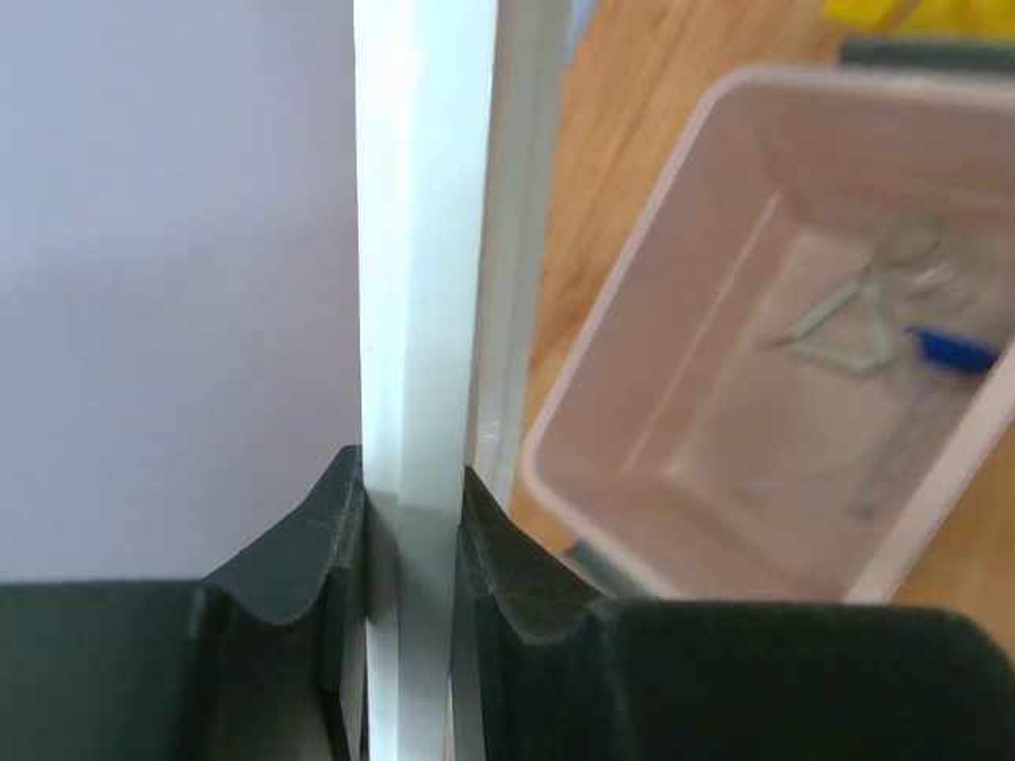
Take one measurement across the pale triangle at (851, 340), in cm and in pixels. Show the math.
Real span ~ 5.7 cm
Edges: (822, 300), (873, 369)
Span in the image = sqrt((873 - 822)**2 + (369 - 300)**2) = 86 px
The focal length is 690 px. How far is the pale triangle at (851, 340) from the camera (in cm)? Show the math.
Distance = focal length * real span / span in the image = 690 * 5.7 / 86 = 45.7 cm
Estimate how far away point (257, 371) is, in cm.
68.0
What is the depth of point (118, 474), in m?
0.643
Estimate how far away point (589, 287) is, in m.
0.624
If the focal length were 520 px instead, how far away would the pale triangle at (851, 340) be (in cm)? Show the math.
Distance = focal length * real span / span in the image = 520 * 5.7 / 86 = 34.5 cm
